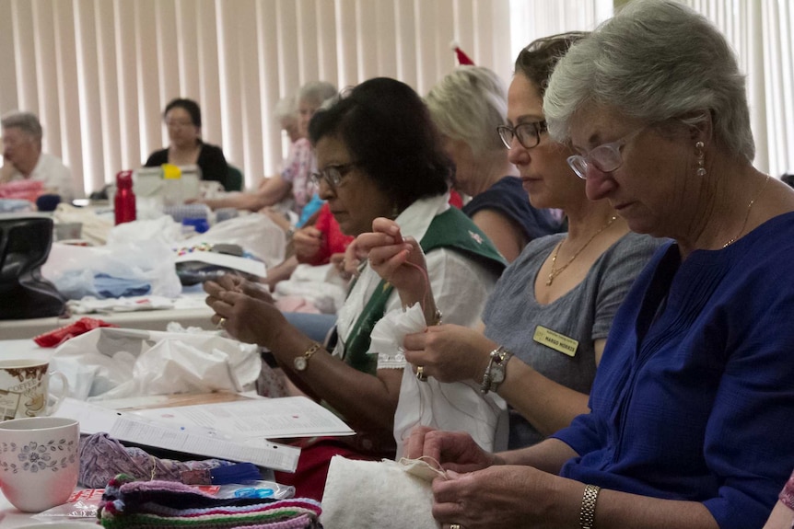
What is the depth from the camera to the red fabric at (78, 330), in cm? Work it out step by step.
Opposite edges: (36, 344), (102, 320)
Actual span across the view ≈ 15.8 cm
Span in pixels = √((102 - 36)² + (344 - 320)²) = 70 px
Focal length ≈ 930 px
Depth = focal length × actual span / span in pixels = 930 × 15.8 / 70 = 209.9 cm
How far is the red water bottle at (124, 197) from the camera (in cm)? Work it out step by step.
Opposite edges: (123, 170), (125, 223)
Actual span across the view ≈ 22.0 cm
Span in pixels = √((125 - 123)² + (223 - 170)²) = 53 px
Depth = focal length × actual span / span in pixels = 930 × 22.0 / 53 = 386.0 cm
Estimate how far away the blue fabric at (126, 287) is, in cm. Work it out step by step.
Opposite edges: (93, 282), (150, 292)
Actual span across the view ≈ 17.1 cm
Span in pixels = √((150 - 93)² + (292 - 282)²) = 58 px
Depth = focal length × actual span / span in pixels = 930 × 17.1 / 58 = 274.2 cm
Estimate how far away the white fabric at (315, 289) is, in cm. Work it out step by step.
Opposite edges: (274, 287), (347, 290)
Actual span across the view ≈ 28.5 cm
Span in pixels = √((347 - 274)² + (290 - 287)²) = 73 px
Depth = focal length × actual span / span in pixels = 930 × 28.5 / 73 = 363.1 cm
